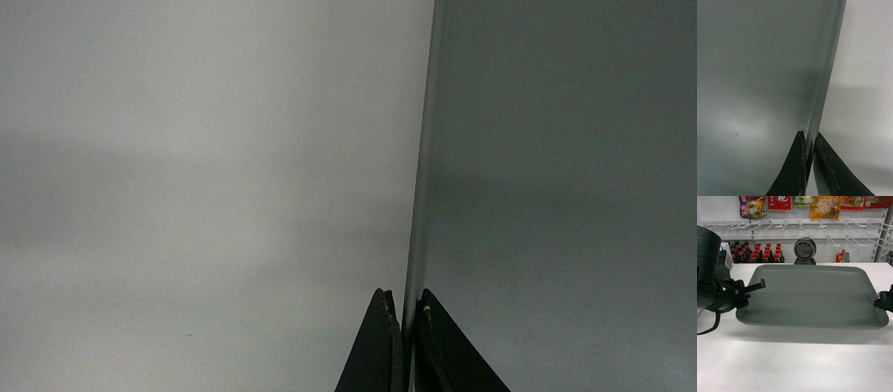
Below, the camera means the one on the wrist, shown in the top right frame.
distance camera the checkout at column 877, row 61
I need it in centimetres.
16.9 centimetres
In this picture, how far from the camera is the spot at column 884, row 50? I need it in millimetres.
170 millimetres
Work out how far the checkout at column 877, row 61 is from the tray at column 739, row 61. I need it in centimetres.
13.5 centimetres
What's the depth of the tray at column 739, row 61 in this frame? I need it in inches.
5.4 inches
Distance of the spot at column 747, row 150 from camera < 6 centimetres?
no
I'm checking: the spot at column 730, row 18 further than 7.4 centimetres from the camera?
yes
